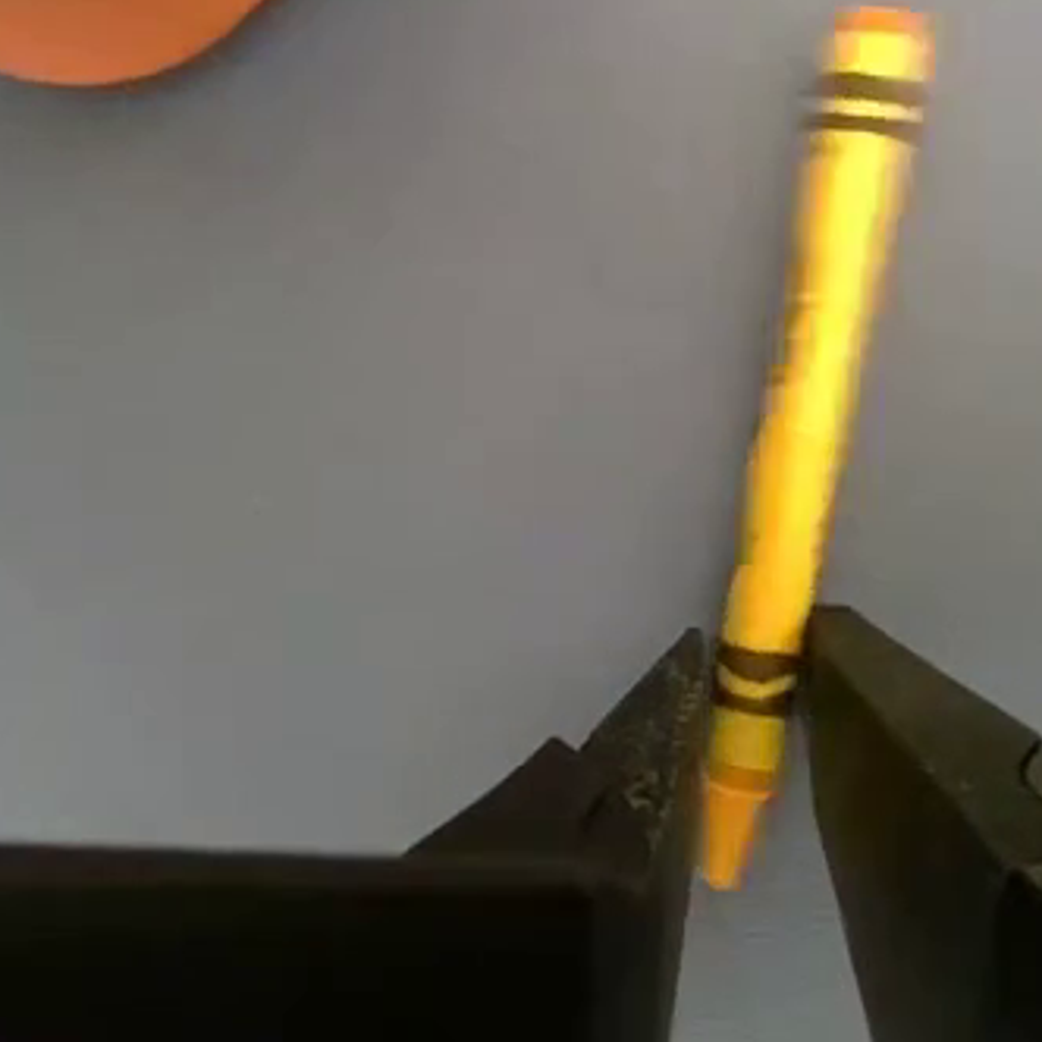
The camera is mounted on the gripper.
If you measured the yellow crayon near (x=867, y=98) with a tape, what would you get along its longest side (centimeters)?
8.7 cm
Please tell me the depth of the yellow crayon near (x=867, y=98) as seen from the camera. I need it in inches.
3.8 in
